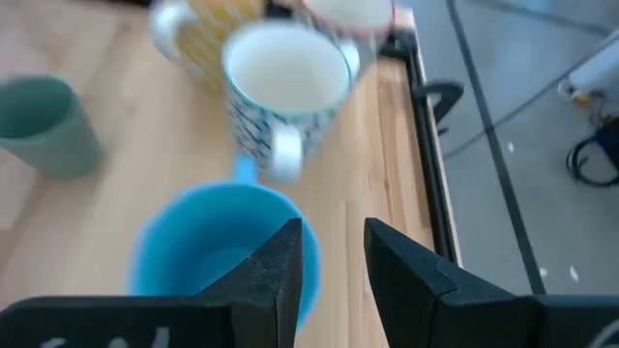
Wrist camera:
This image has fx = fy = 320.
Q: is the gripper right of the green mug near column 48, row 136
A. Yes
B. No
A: A.
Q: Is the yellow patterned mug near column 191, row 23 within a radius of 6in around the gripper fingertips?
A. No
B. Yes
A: A.
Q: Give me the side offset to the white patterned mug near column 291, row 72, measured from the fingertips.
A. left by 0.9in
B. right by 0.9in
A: A.
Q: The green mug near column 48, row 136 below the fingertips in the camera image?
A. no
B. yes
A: A.
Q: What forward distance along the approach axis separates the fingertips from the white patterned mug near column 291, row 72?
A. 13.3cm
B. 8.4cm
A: A.
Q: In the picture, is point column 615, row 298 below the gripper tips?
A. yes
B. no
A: A.
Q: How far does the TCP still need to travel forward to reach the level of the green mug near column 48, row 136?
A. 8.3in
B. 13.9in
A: A.
